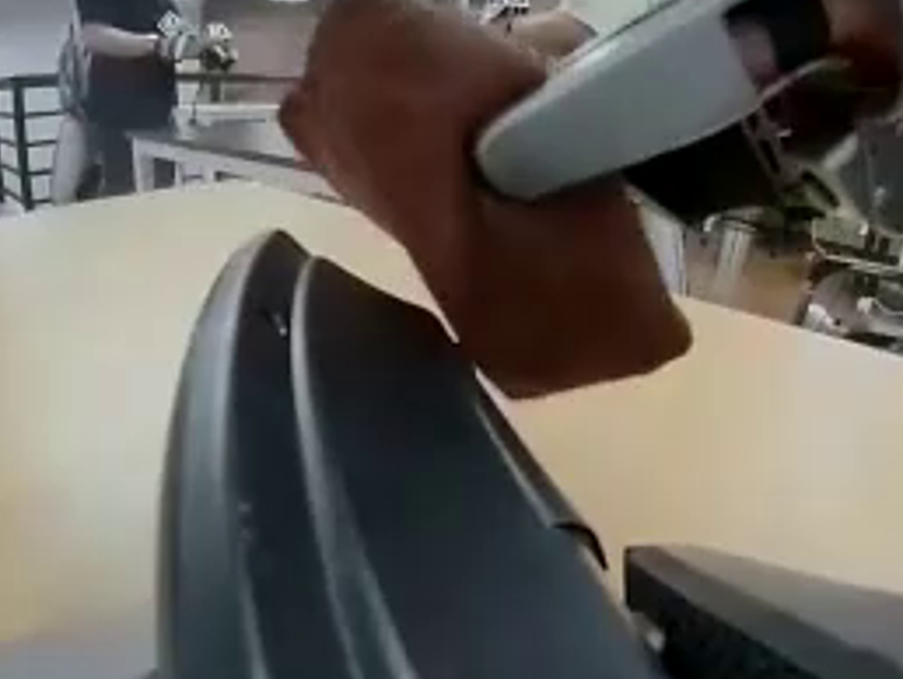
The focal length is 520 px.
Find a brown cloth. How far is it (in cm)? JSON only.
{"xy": [551, 295], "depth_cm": 15.1}
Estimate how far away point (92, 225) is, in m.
0.520
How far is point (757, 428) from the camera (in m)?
0.292
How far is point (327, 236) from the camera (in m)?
0.573
